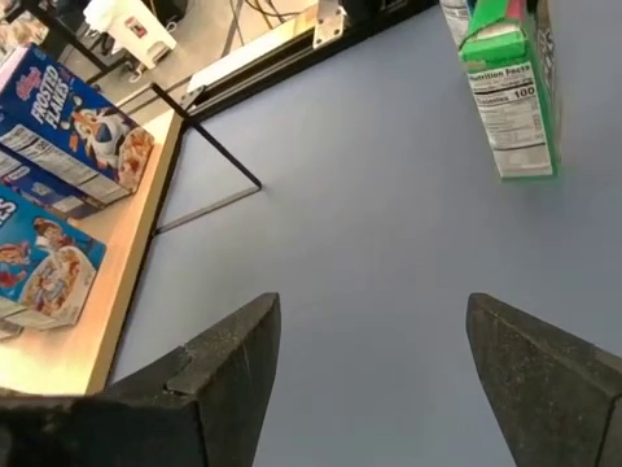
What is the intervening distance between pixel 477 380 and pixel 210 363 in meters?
0.267

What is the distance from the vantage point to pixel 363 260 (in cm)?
39.5

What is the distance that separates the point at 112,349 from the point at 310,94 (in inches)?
16.86

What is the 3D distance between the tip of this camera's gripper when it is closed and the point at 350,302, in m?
0.273

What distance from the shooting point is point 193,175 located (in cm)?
65.8

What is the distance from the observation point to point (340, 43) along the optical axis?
60.2 centimetres

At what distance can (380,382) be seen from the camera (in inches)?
12.78

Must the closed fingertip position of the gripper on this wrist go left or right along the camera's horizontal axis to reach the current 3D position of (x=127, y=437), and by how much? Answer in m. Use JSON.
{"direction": "left", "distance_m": 0.036}

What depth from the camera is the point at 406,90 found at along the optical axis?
0.487m

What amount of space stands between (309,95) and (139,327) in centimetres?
38.4

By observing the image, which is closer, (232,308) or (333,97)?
(232,308)

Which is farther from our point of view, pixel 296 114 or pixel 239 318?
pixel 296 114

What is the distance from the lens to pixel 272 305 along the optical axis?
0.323 feet

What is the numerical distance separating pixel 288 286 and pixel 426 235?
149 mm

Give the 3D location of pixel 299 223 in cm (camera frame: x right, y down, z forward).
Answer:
(-1.1, -1.1, 47.1)

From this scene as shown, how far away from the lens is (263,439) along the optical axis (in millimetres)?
356

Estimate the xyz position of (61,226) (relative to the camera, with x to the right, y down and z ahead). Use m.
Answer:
(-0.193, -0.005, 0.336)

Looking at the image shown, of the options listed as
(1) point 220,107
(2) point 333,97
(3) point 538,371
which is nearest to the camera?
(3) point 538,371

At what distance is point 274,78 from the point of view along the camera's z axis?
662 millimetres

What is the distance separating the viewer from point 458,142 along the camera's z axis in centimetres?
40.5

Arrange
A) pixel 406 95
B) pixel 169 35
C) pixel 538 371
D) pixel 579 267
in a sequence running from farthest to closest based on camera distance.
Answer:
pixel 169 35 > pixel 406 95 > pixel 579 267 > pixel 538 371

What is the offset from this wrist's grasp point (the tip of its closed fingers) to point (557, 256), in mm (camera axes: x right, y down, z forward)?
(165, -3, 189)

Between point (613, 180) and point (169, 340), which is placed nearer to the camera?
point (613, 180)

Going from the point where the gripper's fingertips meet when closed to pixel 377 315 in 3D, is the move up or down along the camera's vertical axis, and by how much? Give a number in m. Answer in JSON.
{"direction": "down", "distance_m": 0.050}

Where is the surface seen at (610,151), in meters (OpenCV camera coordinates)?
(0.237, -0.065, 0.315)

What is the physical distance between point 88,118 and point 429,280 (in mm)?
321

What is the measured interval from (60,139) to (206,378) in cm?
34.6
